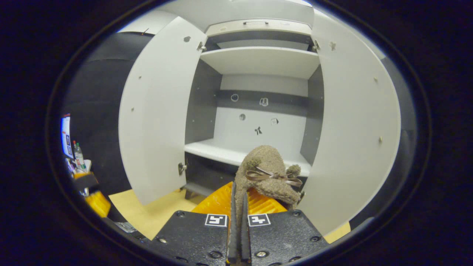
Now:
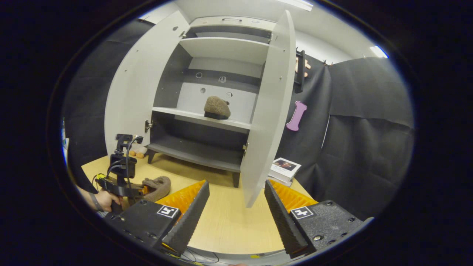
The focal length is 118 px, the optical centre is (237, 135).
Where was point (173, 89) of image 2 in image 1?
[206, 118]
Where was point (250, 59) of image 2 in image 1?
[293, 73]
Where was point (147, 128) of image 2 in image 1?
[181, 170]
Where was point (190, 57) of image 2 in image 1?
[219, 75]
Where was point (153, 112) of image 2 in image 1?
[186, 153]
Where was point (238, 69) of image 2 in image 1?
[280, 87]
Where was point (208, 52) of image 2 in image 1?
[240, 68]
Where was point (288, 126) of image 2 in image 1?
hidden
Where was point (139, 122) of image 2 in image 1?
[170, 166]
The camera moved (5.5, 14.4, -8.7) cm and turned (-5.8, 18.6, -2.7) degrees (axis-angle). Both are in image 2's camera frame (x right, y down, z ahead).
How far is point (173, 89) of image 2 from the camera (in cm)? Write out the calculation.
Same point in image 1: (206, 118)
Lens distortion: too large to triangulate
Depth ≈ 57.1 cm
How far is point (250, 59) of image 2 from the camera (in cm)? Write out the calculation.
Same point in image 1: (293, 73)
Lens distortion: too large to triangulate
Depth ≈ 57.6 cm
